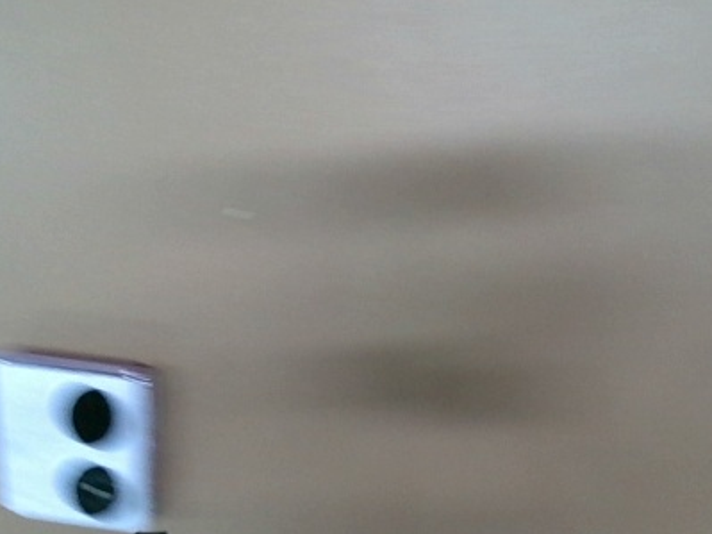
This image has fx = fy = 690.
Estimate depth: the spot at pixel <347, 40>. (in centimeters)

29 centimeters

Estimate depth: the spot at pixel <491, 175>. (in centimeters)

29 centimeters

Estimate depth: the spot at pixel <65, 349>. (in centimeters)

35 centimeters

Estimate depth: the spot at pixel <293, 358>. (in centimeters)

33 centimeters

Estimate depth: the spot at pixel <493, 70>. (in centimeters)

28 centimeters

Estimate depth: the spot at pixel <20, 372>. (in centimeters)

34 centimeters

